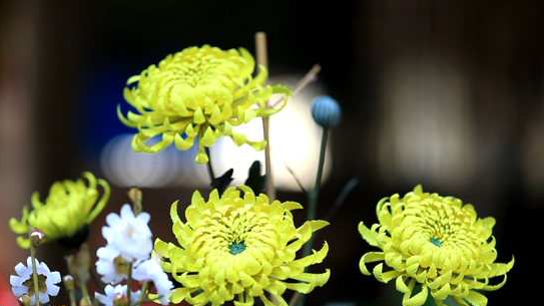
The small white blossom at [129, 234] lies at roughly 28.7 cm from the camera.
The white flower cluster at [129, 252] lies at roughly 28.6 cm from the camera.
The small yellow chrysanthemum at [239, 256] lies at roughly 34.3 cm from the camera.
The spot at [190, 237] lies at roughly 35.2 cm from the camera.
The spot at [253, 209] lies at roughly 35.8 cm from the camera.
The spot at [273, 211] lies at roughly 35.3 cm from the camera.
The spot at [106, 257] has a depth from the camera of 29.4 cm.
